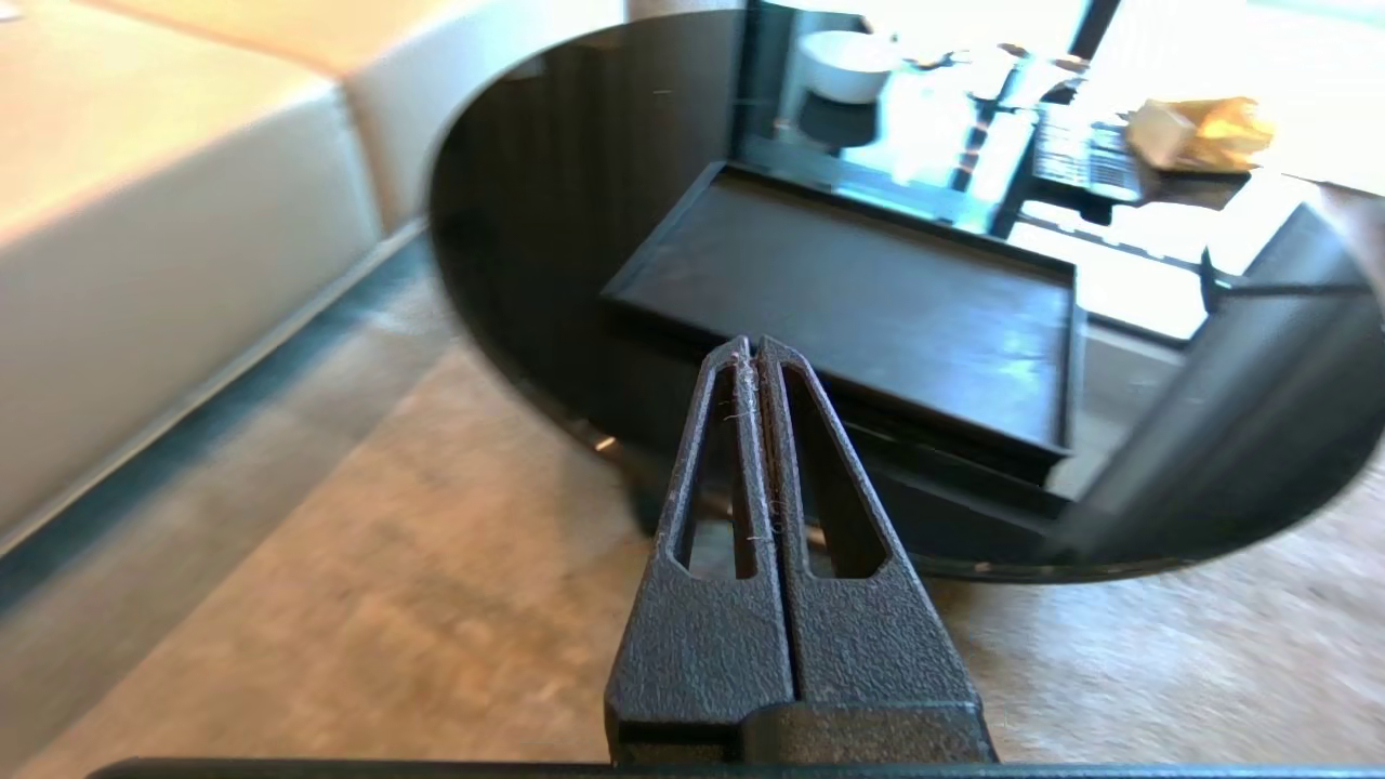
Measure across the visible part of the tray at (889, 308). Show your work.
Actual span ≈ 35.5 cm
Edge pixels: (663, 220), (1076, 382)
Span in pixels = √((1076 - 663)² + (382 - 220)²) = 444 px
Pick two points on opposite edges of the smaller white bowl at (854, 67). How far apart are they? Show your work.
Actual span ≈ 9.8 cm
Edge pixels: (808, 64), (892, 70)
Span in pixels = √((892 - 808)² + (70 - 64)²) = 84 px
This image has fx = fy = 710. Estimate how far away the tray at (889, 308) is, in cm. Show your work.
Distance = focal length · actual span / span in pixels = 710 · 35.5 / 444 = 56.8 cm
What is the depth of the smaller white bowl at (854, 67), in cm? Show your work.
Distance = focal length · actual span / span in pixels = 710 · 9.8 / 84 = 82.8 cm
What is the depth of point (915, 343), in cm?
54.1
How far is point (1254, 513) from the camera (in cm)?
47.2
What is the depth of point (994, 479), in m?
0.48
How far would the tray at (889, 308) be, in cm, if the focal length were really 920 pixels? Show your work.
Distance = focal length · actual span / span in pixels = 920 · 35.5 / 444 = 73.6 cm
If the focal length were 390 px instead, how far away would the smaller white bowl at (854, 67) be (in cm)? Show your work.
Distance = focal length · actual span / span in pixels = 390 · 9.8 / 84 = 45.5 cm
